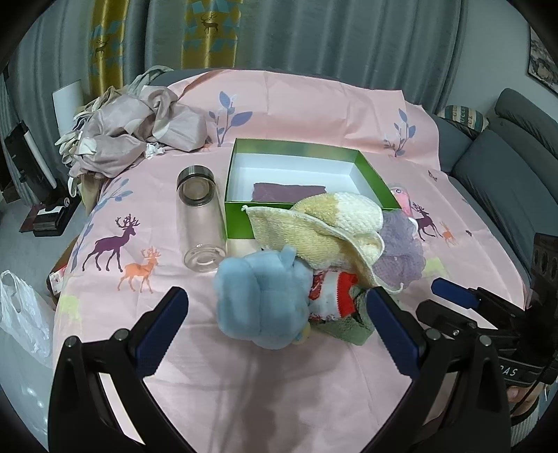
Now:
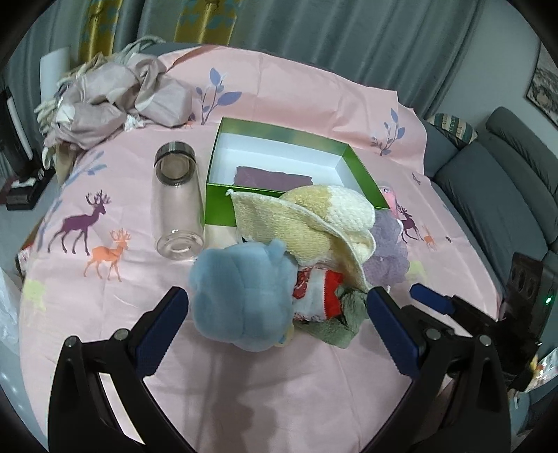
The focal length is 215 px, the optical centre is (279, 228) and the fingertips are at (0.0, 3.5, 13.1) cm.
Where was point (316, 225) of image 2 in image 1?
[322, 231]
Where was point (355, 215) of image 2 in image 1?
[363, 218]
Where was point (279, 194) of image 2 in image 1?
[290, 205]
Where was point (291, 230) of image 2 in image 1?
[300, 237]
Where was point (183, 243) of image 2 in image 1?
[208, 256]
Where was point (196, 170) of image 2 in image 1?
[215, 190]
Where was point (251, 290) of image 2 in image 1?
[266, 294]
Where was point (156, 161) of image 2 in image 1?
[178, 185]
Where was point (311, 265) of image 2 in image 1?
[325, 268]
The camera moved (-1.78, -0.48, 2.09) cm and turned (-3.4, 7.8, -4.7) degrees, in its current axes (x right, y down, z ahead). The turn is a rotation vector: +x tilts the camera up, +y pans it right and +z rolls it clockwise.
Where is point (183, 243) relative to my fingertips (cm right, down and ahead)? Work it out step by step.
In image 1: (208, 256)
Lens distortion: too large to triangulate
Estimated depth ≈ 21.5 cm
Right of the camera ≈ -10.4 cm
Down from the camera ≈ 1.7 cm
From the fingertips = (right, down, depth) − fingertips = (-10.4, 1.7, 21.5) − (0.0, 3.5, 13.1) = (-10.4, -1.8, 8.4) cm
Between the fingers? no
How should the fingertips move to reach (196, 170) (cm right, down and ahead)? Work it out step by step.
In image 1: (215, 190)
Lens distortion: too large to triangulate
Estimated depth ≈ 29.5 cm
Right of the camera ≈ -12.5 cm
Down from the camera ≈ -8.6 cm
From the fingertips = (right, down, depth) − fingertips = (-12.5, -8.6, 29.5) − (0.0, 3.5, 13.1) = (-12.5, -12.1, 16.4) cm
Between the fingers? no
